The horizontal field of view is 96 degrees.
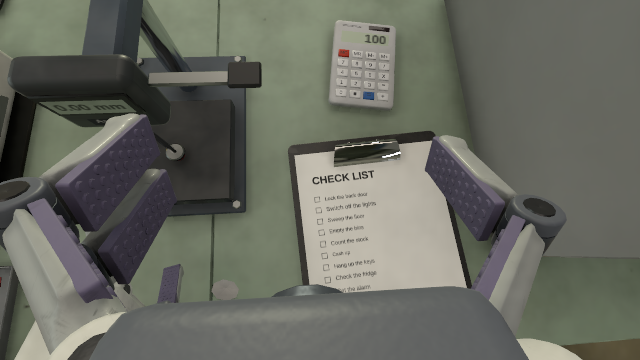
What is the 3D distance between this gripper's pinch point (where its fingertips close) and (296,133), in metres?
0.309

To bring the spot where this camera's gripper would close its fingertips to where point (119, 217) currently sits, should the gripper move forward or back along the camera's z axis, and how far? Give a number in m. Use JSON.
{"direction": "back", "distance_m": 0.030}

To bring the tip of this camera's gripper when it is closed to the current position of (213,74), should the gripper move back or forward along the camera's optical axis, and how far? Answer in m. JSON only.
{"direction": "forward", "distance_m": 0.095}

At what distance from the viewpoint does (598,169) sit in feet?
0.848

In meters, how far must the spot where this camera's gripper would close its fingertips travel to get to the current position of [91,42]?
0.237

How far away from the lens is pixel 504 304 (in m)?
0.064

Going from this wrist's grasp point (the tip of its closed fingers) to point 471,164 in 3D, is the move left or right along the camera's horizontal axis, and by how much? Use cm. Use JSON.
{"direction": "right", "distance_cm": 6.7}

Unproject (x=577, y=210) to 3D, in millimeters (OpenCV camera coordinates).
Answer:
(251, 30, 280)

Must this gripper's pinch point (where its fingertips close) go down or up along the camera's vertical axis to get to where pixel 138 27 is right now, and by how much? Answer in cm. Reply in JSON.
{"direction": "up", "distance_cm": 13.4}

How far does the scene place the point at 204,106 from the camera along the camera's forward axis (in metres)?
0.405

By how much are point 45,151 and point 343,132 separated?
42.7 cm

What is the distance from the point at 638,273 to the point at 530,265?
1.741ft

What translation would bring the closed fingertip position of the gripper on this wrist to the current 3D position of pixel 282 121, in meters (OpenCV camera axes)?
(-0.048, -0.078, 0.306)

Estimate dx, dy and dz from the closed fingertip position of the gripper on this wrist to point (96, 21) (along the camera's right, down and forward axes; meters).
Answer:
(-0.182, -0.125, 0.114)

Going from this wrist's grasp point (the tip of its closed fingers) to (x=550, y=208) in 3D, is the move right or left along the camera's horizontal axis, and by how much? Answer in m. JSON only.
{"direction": "right", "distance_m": 0.080}

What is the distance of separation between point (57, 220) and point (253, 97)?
40.6 cm

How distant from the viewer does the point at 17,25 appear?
1.489 feet

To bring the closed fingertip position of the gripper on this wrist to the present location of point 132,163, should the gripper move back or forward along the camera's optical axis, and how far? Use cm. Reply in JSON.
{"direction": "back", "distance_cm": 2.8}

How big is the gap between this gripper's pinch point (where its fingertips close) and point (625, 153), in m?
0.281

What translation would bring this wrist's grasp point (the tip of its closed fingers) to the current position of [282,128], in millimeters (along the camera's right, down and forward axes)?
(-48, -67, 303)
